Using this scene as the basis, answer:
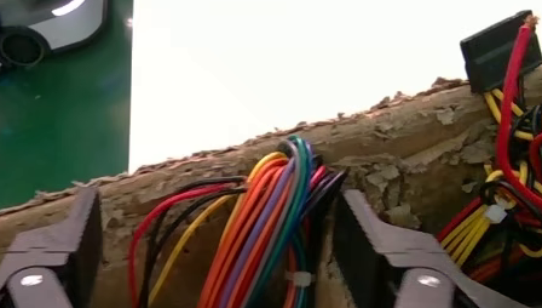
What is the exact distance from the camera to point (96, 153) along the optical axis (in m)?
1.581

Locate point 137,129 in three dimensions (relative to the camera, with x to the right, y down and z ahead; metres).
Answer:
(-0.155, -0.029, 0.597)

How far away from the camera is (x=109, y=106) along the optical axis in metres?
1.702

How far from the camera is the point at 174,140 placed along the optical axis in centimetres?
57.4

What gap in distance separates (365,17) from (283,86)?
0.130 metres

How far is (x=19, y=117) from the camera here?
1758mm

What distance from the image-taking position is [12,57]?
1778 mm

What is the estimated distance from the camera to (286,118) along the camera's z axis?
1.838ft

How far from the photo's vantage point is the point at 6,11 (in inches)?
67.15

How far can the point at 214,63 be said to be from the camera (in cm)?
63.7

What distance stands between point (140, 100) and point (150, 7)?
0.586 feet

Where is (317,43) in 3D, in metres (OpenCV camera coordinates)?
(0.050, -0.124, 0.623)

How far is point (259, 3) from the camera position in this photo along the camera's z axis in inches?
27.23

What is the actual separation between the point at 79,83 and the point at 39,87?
171 mm

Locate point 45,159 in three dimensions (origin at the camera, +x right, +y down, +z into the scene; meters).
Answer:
(-0.720, 0.015, 1.602)

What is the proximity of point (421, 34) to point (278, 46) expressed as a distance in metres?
0.152
